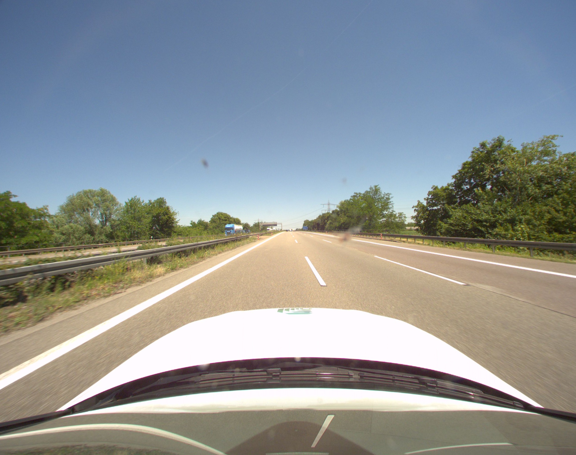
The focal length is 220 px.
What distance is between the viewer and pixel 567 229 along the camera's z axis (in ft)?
48.2

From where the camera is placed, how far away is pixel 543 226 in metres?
14.6

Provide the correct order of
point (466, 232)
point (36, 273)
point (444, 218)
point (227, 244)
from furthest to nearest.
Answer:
point (444, 218), point (466, 232), point (227, 244), point (36, 273)

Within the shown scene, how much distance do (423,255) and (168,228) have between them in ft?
178

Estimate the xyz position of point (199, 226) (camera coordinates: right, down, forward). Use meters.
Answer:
(-34.17, 0.24, 79.79)

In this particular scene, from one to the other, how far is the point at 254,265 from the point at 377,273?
15.8 feet

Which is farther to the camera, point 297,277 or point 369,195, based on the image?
point 369,195

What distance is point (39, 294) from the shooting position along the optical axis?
15.0 feet

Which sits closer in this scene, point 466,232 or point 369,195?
point 466,232

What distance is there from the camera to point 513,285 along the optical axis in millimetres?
5547

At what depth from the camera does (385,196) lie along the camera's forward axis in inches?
2384

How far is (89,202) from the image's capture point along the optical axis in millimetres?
39213

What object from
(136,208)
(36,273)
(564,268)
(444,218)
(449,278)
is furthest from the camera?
(136,208)

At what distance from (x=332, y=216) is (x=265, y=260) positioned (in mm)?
67494

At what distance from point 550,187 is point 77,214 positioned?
6728 centimetres

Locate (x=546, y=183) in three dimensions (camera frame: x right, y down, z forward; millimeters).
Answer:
(21272, -3497, 18013)

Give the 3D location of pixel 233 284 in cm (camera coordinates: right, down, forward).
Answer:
(-162, 158, 590)

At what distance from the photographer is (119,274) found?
6.41 meters

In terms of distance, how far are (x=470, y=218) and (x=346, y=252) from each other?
14037mm

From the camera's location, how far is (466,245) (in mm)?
14972

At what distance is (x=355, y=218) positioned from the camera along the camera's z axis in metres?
63.2

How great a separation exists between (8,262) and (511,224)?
83.5 feet

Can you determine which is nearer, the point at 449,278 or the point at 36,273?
the point at 36,273
